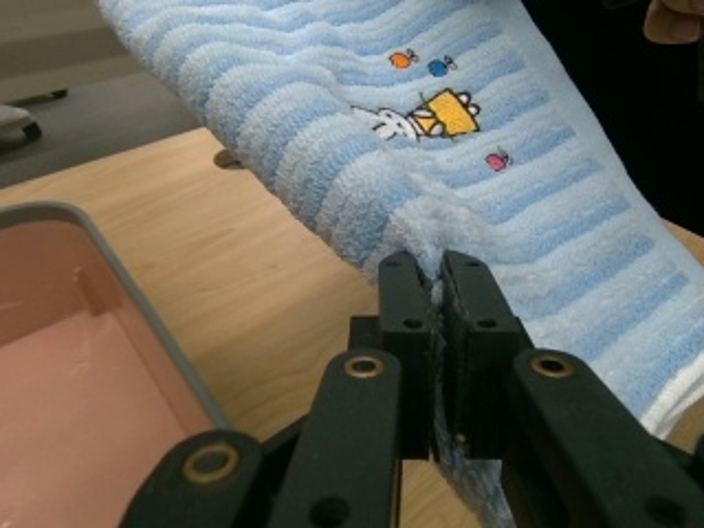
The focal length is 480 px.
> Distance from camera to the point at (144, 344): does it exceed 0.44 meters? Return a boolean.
false
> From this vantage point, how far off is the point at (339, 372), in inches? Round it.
approximately 3 inches
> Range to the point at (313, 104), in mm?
approximately 136 millimeters
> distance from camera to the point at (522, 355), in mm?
approximately 72 millimeters
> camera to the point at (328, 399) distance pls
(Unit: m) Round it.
approximately 0.06 meters
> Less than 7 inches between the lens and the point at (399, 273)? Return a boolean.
true
